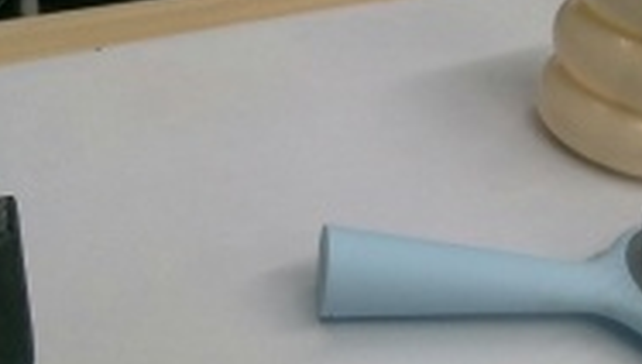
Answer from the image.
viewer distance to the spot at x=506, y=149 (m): 0.358
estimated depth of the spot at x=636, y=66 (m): 0.316
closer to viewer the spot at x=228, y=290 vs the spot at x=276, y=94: spot at x=228, y=290
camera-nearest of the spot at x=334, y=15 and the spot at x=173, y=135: spot at x=173, y=135
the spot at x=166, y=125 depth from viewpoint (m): 0.340
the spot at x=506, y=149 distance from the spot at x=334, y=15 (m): 0.163
